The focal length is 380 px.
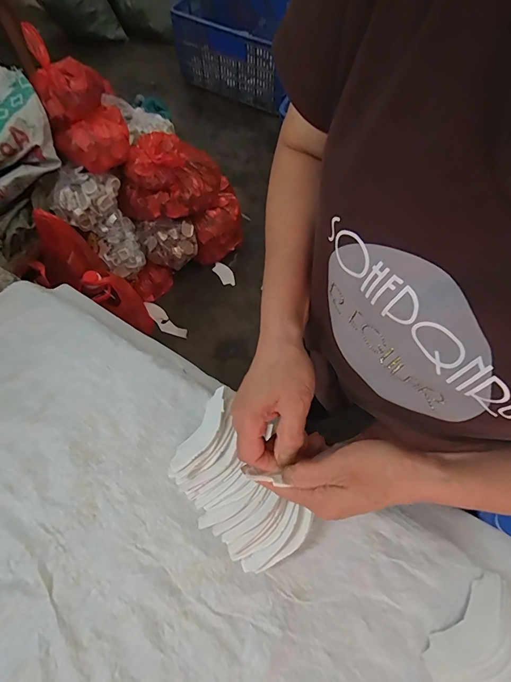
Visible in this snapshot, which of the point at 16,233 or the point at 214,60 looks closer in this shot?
the point at 16,233

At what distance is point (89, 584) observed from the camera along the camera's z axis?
434mm

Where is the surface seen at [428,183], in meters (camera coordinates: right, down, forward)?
(0.086, -0.078, 0.189)

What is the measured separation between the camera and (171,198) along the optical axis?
126.7 cm

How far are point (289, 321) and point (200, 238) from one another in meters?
1.184

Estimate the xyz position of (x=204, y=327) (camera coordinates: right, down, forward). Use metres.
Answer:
(-0.185, -0.049, 1.386)

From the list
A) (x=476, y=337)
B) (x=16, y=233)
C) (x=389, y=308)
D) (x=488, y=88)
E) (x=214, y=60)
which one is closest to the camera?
(x=488, y=88)

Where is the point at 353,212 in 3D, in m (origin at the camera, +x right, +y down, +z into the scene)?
(0.058, -0.076, 0.225)

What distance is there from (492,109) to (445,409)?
17.0 cm

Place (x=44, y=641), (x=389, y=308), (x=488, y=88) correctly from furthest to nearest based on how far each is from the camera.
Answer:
(x=44, y=641) > (x=389, y=308) > (x=488, y=88)

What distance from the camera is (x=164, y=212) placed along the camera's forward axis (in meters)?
1.282

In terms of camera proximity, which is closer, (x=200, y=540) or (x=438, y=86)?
(x=438, y=86)

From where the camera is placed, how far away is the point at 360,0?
193 millimetres

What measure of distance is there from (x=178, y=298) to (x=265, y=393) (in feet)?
3.868

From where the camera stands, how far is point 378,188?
209mm

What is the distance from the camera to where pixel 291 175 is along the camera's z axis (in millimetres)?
329

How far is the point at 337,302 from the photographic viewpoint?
0.281 meters

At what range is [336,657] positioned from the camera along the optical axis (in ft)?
1.312

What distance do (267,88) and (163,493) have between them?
6.711 ft

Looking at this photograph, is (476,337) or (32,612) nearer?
(476,337)

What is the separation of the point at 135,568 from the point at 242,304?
1.082m

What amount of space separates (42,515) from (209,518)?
20.8 centimetres

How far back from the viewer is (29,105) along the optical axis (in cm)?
105.2
